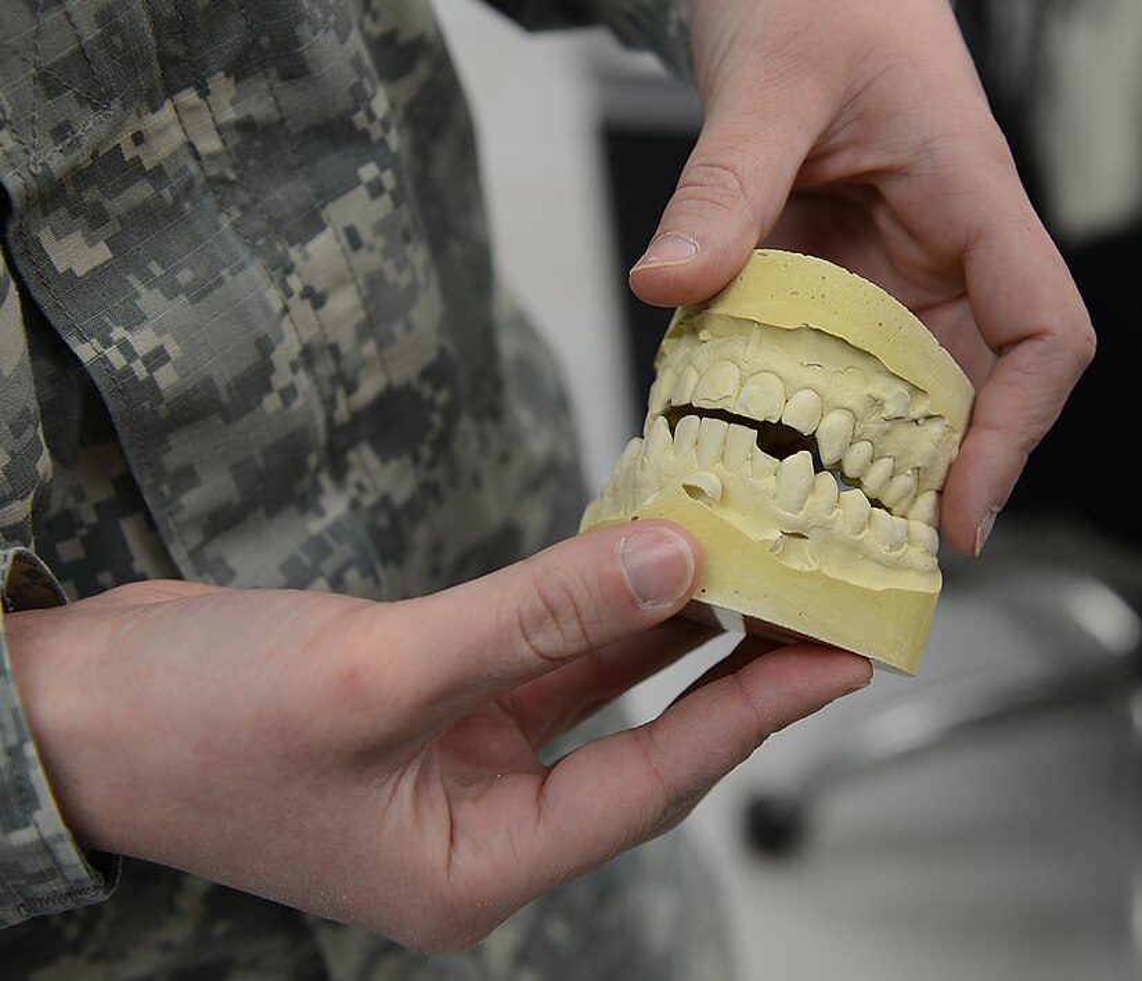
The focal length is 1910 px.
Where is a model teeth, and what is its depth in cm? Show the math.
Location: (793, 443)
Edge pixels: (649, 404), (940, 482)
Size in pixels = sqrt((940 - 649)^2 + (482 - 404)^2) = 301 px
Real size ≈ 5.6 cm
Distance = focal length * real size / size in pixels = 1910 * 5.6 / 301 = 35.5 cm
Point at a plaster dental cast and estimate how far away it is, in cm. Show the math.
Location: (803, 454)
Edge pixels: (753, 255), (853, 649)
Size in pixels = sqrt((853 - 753)^2 + (649 - 255)^2) = 406 px
Real size ≈ 7.6 cm
Distance = focal length * real size / size in pixels = 1910 * 7.6 / 406 = 35.8 cm
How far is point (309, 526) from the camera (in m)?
0.371
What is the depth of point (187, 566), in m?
0.351
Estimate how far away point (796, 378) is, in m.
0.353
